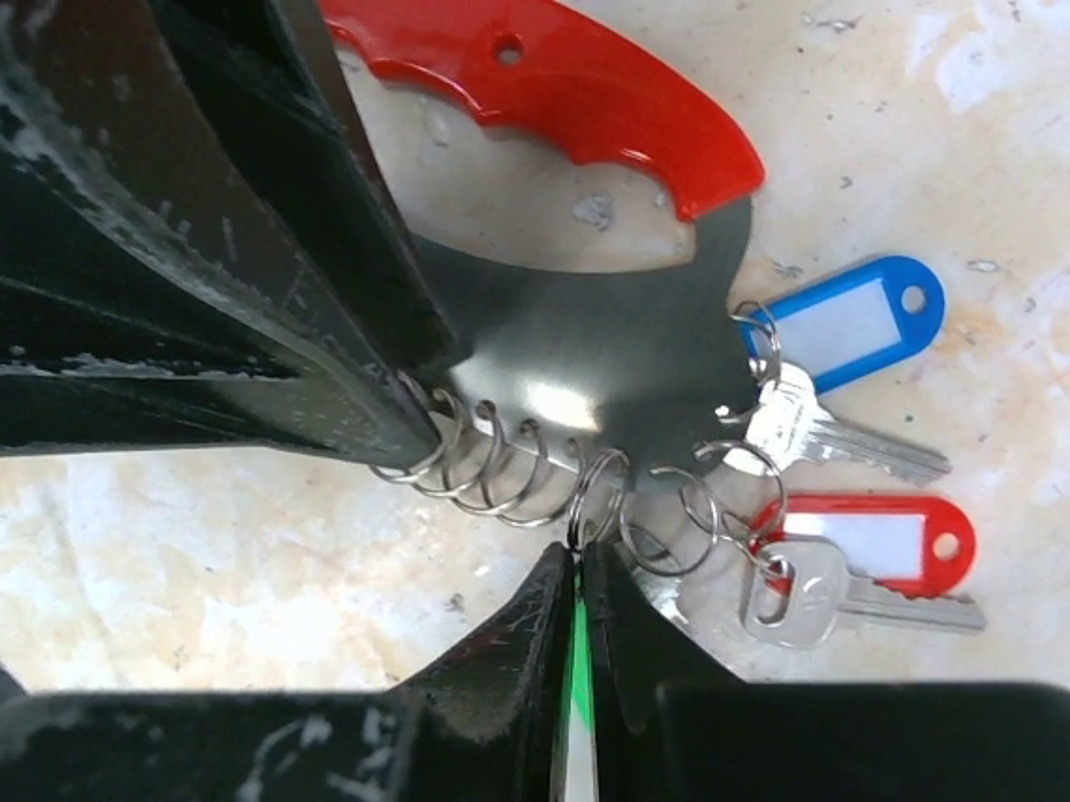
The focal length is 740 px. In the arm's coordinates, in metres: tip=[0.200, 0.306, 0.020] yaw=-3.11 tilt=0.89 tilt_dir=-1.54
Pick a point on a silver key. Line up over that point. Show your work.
Silver key: pixel (828, 600)
Going straight down, the gripper lands at: (582, 550)
Error right in the picture ≈ 0.054 m
Error up in the picture ≈ -0.011 m
Picture right, in the arm's axes = (cos(yaw), sin(yaw)) = (cos(-3.11), sin(-3.11)) = (-1.000, -0.032)
Picture up, in the arm's axes = (-sin(yaw), cos(yaw)) = (0.032, -1.000)
Move = error right * picture right + error up * picture up = 0.054 * (-1.000, -0.032) + (-0.011) * (0.032, -1.000) = (-0.054, 0.009) m
Goal = tip + move = (0.200, 0.306) + (-0.054, 0.009) = (0.146, 0.315) m
Distance to move = sqrt((-0.054)^2 + 0.009^2) = 0.055 m
Lined up before the move (within 0.02 m)? 0.055 >= 0.02, so no
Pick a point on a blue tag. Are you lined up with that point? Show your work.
Blue tag: pixel (849, 327)
Going straight down, the gripper lands at: (582, 550)
Error right in the picture ≈ 0.058 m
Error up in the picture ≈ 0.048 m
Picture right, in the arm's axes = (cos(yaw), sin(yaw)) = (cos(-3.11), sin(-3.11)) = (-1.000, -0.032)
Picture up, in the arm's axes = (-sin(yaw), cos(yaw)) = (0.032, -1.000)
Move = error right * picture right + error up * picture up = 0.058 * (-1.000, -0.032) + 0.048 * (0.032, -1.000) = (-0.056, -0.050) m
Goal = tip + move = (0.200, 0.306) + (-0.056, -0.050) = (0.144, 0.256) m
Distance to move = sqrt((-0.056)^2 + (-0.050)^2) = 0.075 m
Lined up (within 0.02 m)? 0.075 >= 0.02, so no
